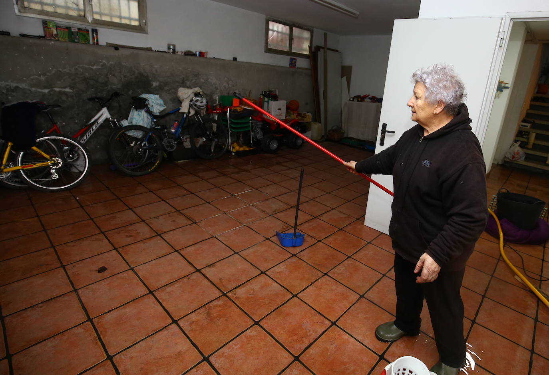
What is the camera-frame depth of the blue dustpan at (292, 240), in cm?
271.3
